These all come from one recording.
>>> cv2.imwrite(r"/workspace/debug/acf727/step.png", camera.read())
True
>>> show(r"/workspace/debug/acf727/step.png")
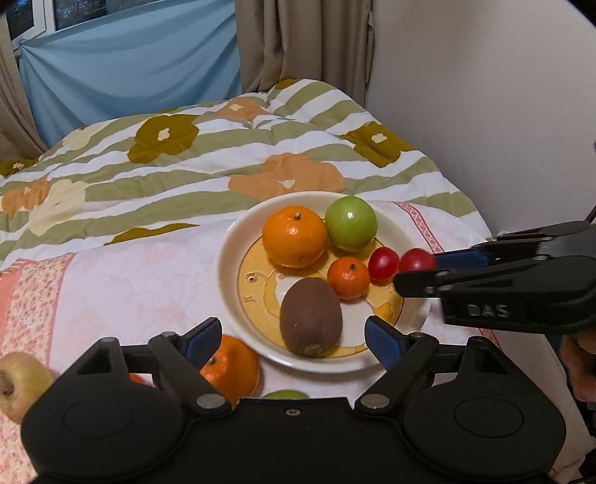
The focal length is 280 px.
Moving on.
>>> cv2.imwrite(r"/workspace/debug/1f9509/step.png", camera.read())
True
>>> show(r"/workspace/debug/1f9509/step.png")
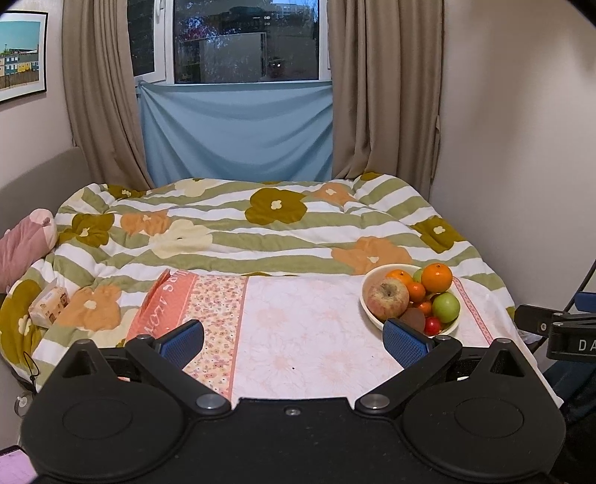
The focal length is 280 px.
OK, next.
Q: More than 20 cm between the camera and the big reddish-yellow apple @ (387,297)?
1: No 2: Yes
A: 2
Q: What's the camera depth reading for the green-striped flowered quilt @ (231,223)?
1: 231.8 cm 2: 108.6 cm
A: 2
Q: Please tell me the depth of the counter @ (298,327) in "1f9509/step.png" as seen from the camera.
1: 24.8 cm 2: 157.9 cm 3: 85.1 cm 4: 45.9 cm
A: 4
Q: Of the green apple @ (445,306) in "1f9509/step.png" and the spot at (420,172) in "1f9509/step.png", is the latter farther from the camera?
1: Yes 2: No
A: 1
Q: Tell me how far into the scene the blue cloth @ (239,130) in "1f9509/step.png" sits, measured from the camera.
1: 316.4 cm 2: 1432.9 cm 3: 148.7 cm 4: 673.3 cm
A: 3
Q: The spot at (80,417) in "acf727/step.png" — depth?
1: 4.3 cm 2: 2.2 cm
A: 1
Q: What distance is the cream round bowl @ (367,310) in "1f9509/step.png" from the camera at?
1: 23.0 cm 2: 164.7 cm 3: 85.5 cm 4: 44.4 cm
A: 4
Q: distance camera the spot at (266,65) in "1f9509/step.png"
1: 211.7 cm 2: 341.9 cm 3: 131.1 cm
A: 3
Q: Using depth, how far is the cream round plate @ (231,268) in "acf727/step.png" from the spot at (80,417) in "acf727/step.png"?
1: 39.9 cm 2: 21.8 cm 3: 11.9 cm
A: 2
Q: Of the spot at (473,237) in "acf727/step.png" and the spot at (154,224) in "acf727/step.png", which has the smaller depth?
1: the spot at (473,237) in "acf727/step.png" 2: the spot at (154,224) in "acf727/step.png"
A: 1
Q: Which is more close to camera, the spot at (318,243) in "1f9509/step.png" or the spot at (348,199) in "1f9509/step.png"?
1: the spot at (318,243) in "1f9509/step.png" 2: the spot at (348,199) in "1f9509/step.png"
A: 1
